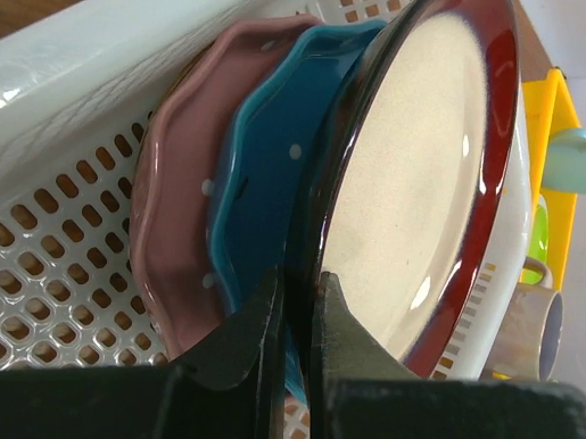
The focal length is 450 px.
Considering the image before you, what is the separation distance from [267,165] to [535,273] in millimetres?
391

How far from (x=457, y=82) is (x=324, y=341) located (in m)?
0.16

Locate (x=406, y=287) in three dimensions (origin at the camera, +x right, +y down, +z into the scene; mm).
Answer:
(60, 36, 231)

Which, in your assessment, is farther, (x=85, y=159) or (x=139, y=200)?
(x=85, y=159)

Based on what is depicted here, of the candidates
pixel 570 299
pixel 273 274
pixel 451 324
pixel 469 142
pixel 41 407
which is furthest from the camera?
pixel 570 299

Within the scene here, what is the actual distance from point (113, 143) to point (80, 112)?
3.01 inches

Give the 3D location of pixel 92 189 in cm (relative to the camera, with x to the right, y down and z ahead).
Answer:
(-8.3, -1.3, 18.9)

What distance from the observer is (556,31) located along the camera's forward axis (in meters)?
0.67

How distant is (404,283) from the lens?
0.747 ft

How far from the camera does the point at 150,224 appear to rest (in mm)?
162

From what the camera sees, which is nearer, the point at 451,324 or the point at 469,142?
the point at 469,142

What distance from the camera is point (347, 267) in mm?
175

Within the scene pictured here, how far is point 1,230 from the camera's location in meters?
0.17

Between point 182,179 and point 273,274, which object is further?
point 182,179

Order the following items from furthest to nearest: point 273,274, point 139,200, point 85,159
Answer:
point 85,159, point 139,200, point 273,274

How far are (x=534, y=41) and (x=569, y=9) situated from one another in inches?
2.91

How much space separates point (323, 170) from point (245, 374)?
0.190ft

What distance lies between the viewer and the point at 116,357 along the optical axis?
0.21 m

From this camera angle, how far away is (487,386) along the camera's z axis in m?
0.03

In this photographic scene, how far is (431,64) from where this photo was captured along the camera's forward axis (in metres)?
0.18

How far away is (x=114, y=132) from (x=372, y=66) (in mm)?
124

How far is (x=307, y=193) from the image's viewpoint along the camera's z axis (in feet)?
0.39

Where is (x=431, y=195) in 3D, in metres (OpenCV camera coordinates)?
(0.071, -0.013, 0.221)
